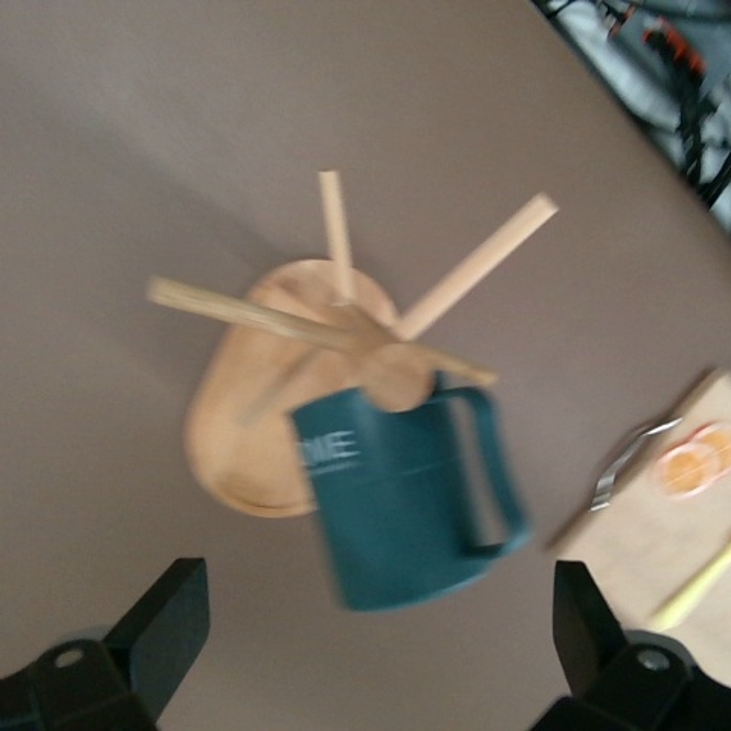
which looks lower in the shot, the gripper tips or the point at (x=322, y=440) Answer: In the shot, the gripper tips appear lower than the point at (x=322, y=440).
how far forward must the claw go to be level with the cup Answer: That'd be 8.9 cm.
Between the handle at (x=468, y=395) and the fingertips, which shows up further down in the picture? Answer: In the picture, the fingertips appear further down.
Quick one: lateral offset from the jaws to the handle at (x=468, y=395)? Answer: Approximately 3.2 cm right.
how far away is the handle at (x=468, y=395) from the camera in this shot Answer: Approximately 25.8 cm.
